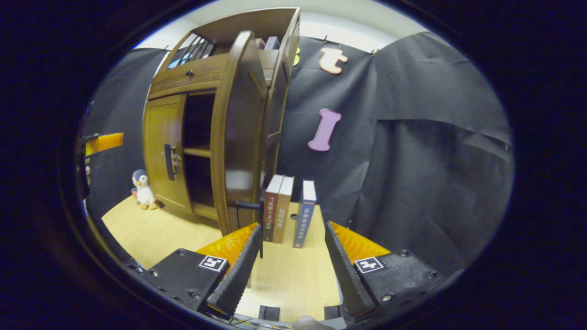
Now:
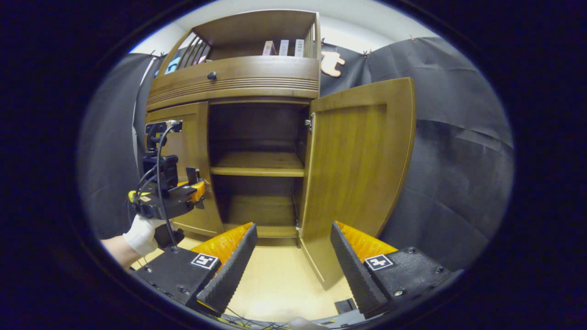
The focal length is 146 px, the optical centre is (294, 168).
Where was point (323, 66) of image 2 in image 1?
[322, 62]
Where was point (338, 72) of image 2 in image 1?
[339, 69]
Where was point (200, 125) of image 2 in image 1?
[179, 112]
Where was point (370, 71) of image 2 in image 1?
[377, 70]
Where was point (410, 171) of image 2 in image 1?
[405, 179]
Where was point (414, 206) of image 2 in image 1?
[404, 221]
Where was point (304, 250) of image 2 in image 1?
hidden
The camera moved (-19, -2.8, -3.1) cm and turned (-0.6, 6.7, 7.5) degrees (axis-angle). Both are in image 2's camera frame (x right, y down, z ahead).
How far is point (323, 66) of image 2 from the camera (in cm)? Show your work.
Match in image 1: (322, 62)
Lens distortion: too large to triangulate
Estimated depth ~ 73.5 cm
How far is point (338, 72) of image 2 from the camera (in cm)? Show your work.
Match in image 1: (339, 69)
Lens distortion: too large to triangulate
Estimated depth ~ 77.7 cm
